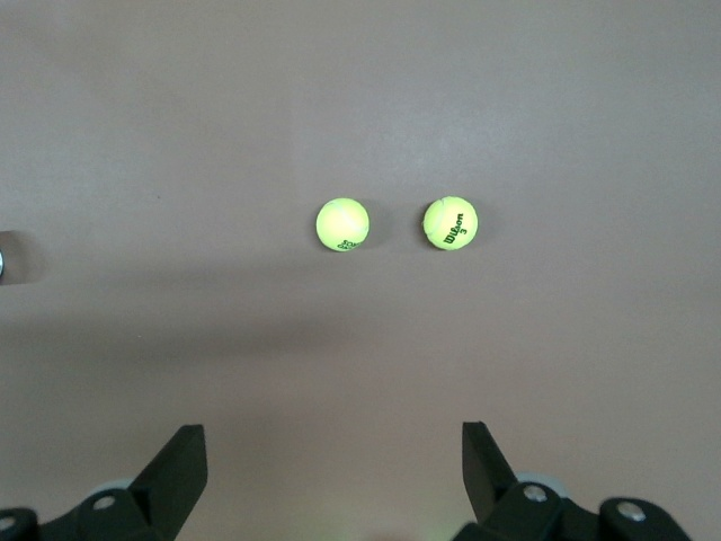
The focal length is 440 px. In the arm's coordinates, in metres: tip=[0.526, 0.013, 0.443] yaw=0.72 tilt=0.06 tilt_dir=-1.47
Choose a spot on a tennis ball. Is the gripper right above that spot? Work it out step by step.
Tennis ball: pixel (341, 224)
Going straight down, the gripper lands at: (363, 263)
Error right in the image ≈ -0.025 m
Error up in the image ≈ 0.056 m
Image right, in the arm's axes = (cos(yaw), sin(yaw)) = (cos(0.72), sin(0.72)) = (0.752, 0.659)
Image up, in the arm's axes = (-sin(yaw), cos(yaw)) = (-0.659, 0.752)
Move = error right × image right + error up × image up = -0.025 × (0.752, 0.659) + 0.056 × (-0.659, 0.752) = (-0.056, 0.026) m
Target = tip + move = (0.526, 0.013) + (-0.056, 0.026) = (0.470, 0.039) m
Distance to move = √((-0.056)² + 0.026²) = 0.062 m
Lined up (within 0.02 m)? 0.062 ≥ 0.02, so no
